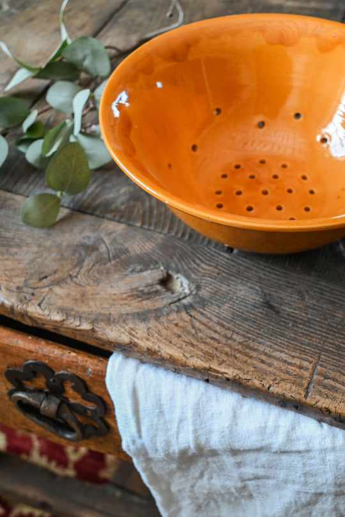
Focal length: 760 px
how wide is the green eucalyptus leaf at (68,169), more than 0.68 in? Yes.
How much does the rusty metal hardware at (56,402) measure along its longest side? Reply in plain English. around 3.9 in
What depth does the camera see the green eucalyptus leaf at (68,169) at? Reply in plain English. The depth is 24.7 in.
